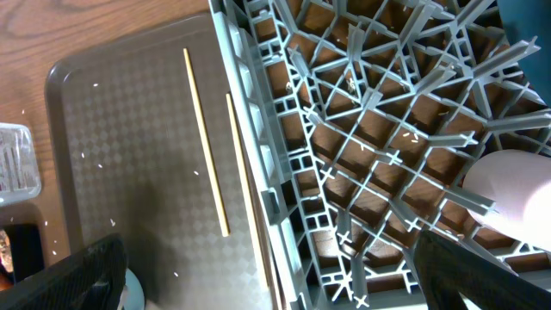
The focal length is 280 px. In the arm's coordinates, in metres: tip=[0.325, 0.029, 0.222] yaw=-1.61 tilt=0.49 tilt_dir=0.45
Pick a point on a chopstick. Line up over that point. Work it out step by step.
Chopstick: pixel (222, 220)
Going straight down, the gripper lands at: (322, 186)
Error right in the image ≈ -0.122 m
Error up in the image ≈ -0.047 m
Image right, in the arm's axes = (cos(yaw), sin(yaw)) = (cos(-1.61), sin(-1.61)) = (-0.039, -0.999)
Image up, in the arm's axes = (-sin(yaw), cos(yaw)) = (0.999, -0.039)
Move = error right × image right + error up × image up = -0.122 × (-0.039, -0.999) + (-0.047) × (0.999, -0.039) = (-0.042, 0.124) m
Target = tip + move = (0.325, 0.029) + (-0.042, 0.124) = (0.283, 0.153) m
Length of the move = √((-0.042)² + 0.124²) = 0.131 m
Already lined up (within 0.02 m)? 0.131 ≥ 0.02, so no
